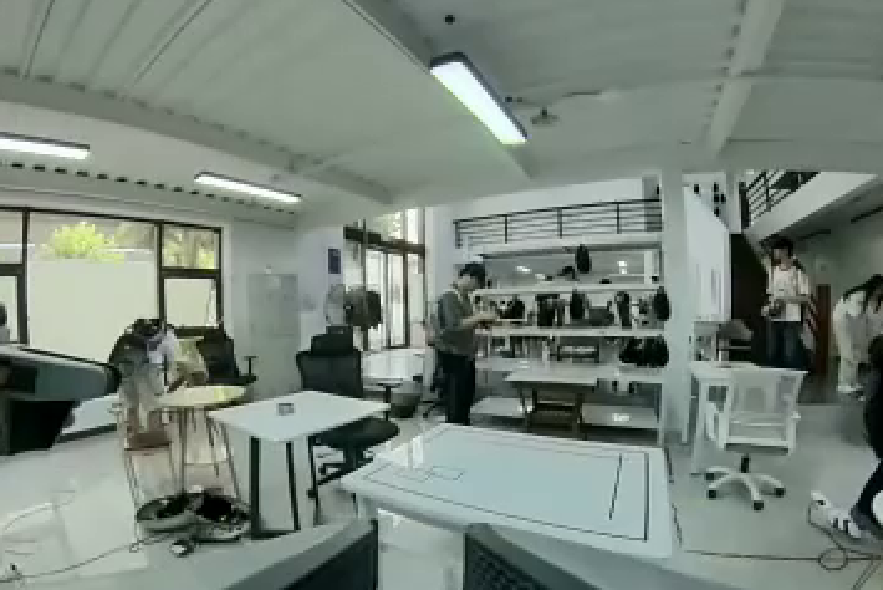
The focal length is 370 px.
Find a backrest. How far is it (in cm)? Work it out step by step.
Location: (324, 369)
Edges: (300, 375), (359, 371)
Apparent size = √((359 − 300)² + (375 − 371)²) = 59 px
Physical size ≈ 43.5 cm
Depth = focal length × physical size ÷ apparent size = 370 × 43.5 ÷ 59 = 272.8 cm
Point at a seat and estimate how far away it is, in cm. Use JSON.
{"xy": [757, 414], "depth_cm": 179.4}
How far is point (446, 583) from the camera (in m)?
1.463
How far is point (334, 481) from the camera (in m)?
2.550
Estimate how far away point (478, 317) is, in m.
3.127
